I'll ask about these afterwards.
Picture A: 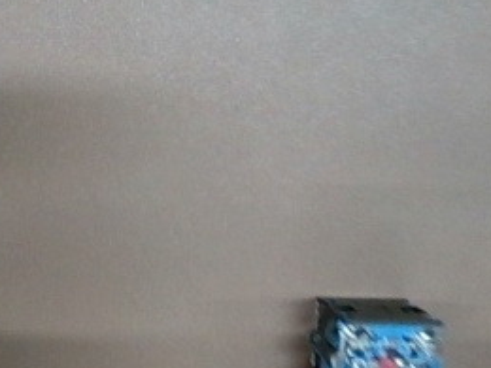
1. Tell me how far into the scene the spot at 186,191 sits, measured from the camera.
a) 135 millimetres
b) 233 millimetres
b
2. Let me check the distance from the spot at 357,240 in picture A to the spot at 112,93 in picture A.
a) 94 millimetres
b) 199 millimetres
a
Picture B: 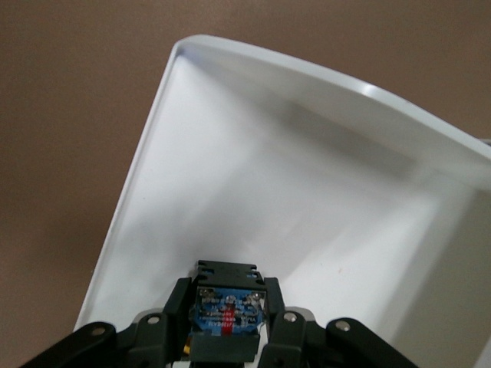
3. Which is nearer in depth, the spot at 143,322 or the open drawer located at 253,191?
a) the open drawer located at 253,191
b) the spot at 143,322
b
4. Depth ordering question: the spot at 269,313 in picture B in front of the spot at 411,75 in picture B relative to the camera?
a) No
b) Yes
b
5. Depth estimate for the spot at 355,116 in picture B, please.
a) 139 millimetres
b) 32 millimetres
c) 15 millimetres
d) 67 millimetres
a
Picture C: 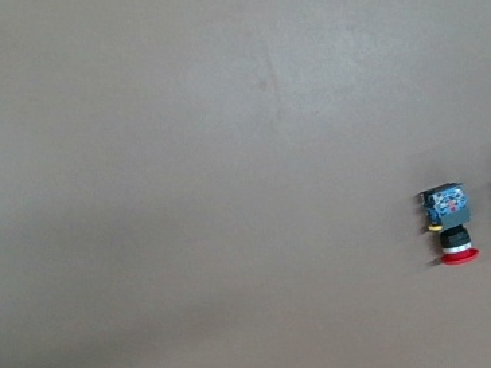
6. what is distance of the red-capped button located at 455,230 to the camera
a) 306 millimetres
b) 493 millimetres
b
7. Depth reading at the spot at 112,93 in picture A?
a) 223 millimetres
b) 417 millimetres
a
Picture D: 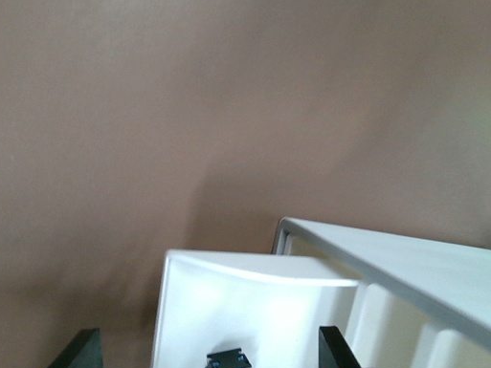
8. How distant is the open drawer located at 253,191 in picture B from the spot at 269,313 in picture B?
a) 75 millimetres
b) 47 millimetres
a
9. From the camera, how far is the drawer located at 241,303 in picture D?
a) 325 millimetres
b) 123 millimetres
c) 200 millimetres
a
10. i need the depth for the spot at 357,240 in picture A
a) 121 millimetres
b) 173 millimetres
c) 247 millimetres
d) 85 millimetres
c
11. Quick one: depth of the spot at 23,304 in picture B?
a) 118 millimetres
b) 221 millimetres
b
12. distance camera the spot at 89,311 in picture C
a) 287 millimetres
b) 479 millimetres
b
